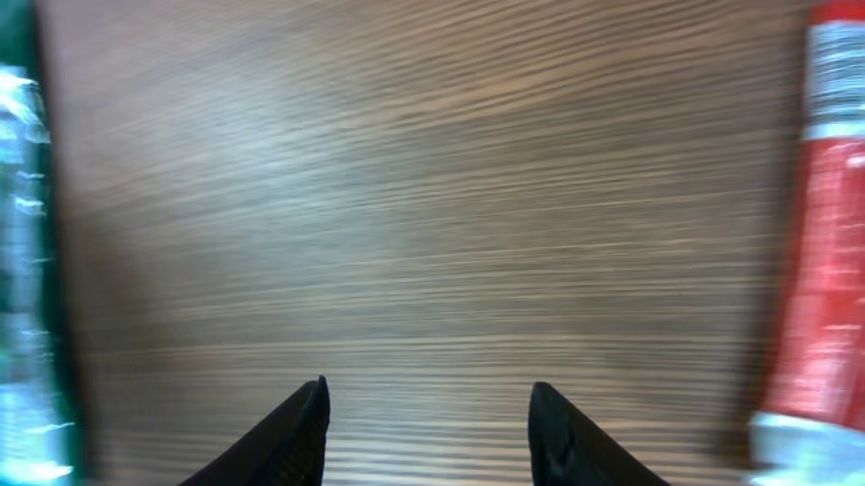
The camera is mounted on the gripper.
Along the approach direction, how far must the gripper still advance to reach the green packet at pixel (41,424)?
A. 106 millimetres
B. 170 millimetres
A
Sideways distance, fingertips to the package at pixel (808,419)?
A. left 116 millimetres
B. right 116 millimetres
B
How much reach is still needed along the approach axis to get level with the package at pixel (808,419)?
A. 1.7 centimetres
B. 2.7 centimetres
B
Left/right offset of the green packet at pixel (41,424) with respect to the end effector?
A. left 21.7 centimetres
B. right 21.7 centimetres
A
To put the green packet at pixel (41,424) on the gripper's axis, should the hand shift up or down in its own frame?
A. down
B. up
A
